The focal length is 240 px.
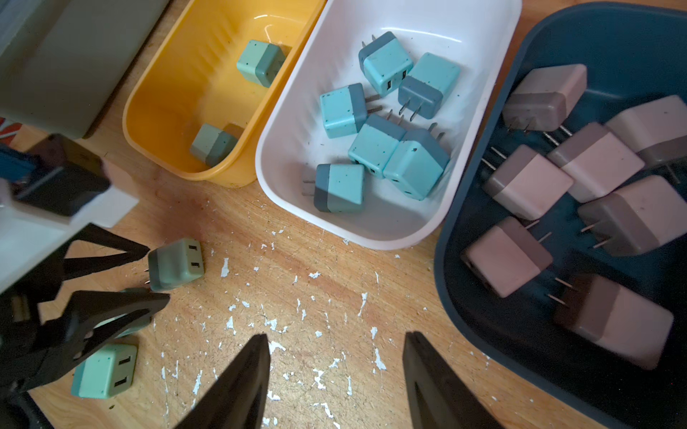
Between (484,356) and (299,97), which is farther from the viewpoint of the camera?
(299,97)

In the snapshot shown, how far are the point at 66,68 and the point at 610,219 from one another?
1.961 feet

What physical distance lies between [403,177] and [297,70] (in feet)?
0.445

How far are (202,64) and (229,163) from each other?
0.614 feet

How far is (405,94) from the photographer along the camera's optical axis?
0.775 ft

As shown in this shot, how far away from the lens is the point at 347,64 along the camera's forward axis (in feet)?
0.923

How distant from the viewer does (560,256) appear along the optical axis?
0.195 m

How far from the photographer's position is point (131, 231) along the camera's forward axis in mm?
303

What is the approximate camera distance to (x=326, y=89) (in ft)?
0.887

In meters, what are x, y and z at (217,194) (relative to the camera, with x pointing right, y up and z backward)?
(-0.143, 0.017, -0.289)

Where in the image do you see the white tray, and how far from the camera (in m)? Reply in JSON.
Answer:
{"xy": [297, 148], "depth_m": 0.262}

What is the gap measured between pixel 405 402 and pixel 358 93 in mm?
264

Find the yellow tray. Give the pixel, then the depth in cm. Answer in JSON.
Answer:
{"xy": [167, 123], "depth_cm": 29.7}

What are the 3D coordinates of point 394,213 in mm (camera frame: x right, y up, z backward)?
(56, -4, -234)

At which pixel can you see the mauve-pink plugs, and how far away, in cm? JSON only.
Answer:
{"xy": [527, 182], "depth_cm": 18.8}

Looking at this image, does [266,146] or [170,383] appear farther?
[170,383]

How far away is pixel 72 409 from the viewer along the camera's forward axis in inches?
10.33

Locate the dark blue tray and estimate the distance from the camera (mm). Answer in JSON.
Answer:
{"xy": [464, 326], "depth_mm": 144}

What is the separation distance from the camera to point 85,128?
35.6 cm

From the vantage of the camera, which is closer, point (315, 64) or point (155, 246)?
point (315, 64)

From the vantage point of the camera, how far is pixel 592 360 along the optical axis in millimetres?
176
